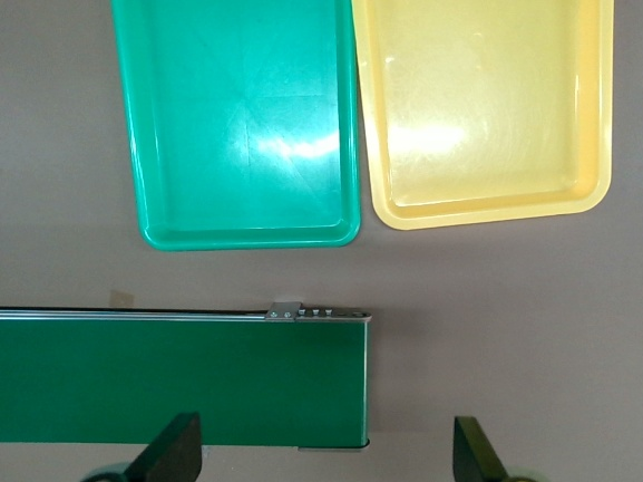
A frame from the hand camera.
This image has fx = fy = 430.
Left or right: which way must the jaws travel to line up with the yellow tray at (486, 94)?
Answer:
Easy: right.
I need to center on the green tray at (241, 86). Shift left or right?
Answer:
I'm going with left.
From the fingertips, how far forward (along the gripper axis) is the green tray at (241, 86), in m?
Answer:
Approximately 0.35 m.
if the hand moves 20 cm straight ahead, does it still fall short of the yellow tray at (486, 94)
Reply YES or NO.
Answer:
YES
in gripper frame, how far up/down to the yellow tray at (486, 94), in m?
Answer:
The gripper should go 0.22 m up.
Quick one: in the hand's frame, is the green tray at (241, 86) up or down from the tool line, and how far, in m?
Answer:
It's 0.23 m up in the gripper's frame.
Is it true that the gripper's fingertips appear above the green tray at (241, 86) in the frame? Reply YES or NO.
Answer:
NO.
